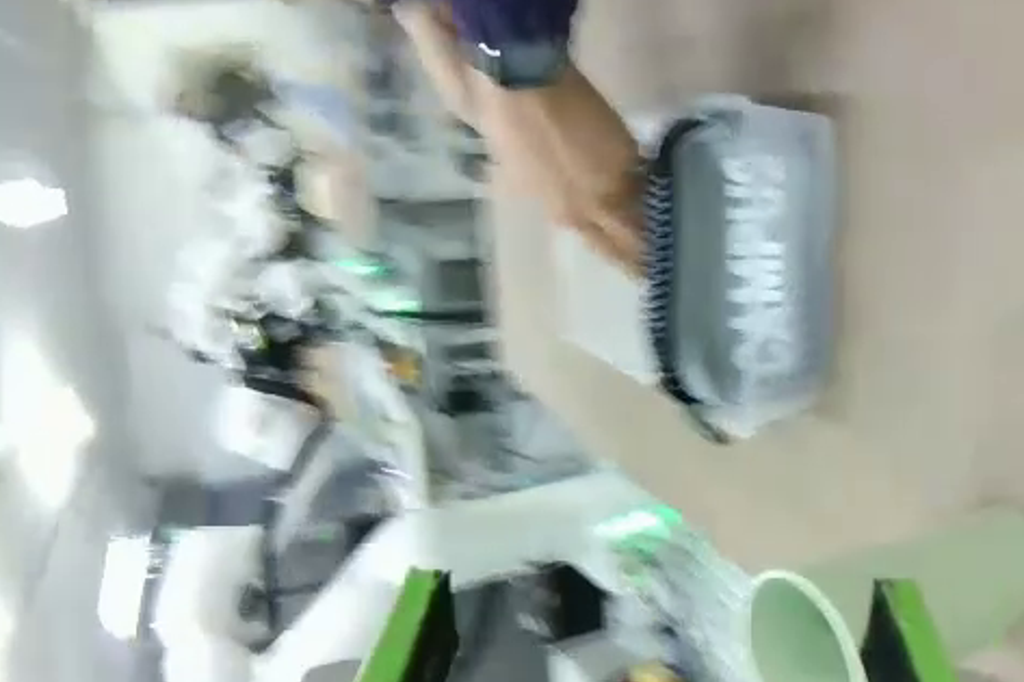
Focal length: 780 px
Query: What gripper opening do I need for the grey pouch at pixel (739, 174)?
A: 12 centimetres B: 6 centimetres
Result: A
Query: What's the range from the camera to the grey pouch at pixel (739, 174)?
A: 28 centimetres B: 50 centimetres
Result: B
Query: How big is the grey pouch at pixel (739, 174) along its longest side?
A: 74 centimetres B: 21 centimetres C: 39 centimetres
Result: B
